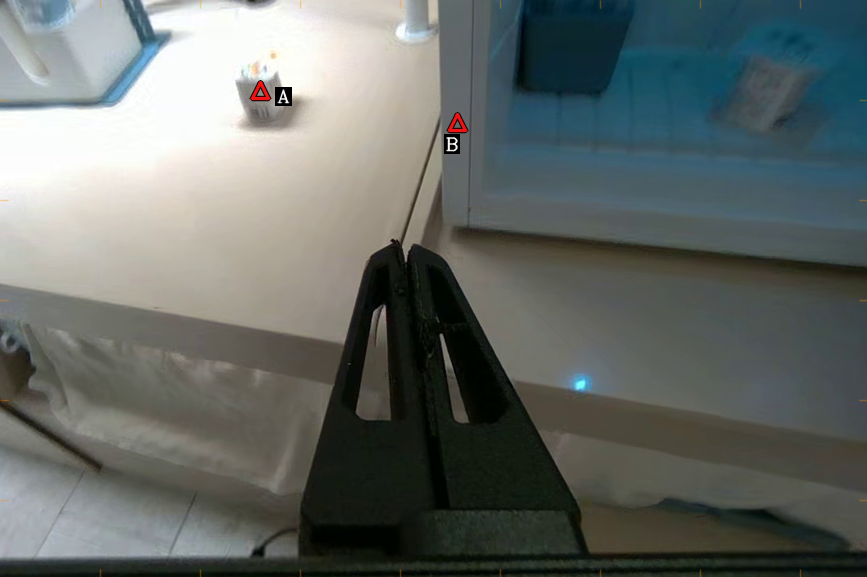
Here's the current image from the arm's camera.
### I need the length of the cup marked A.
Roughly 7.0 cm.

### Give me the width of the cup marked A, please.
Roughly 4.9 cm.

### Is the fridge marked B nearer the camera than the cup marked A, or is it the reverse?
The fridge, it seems.

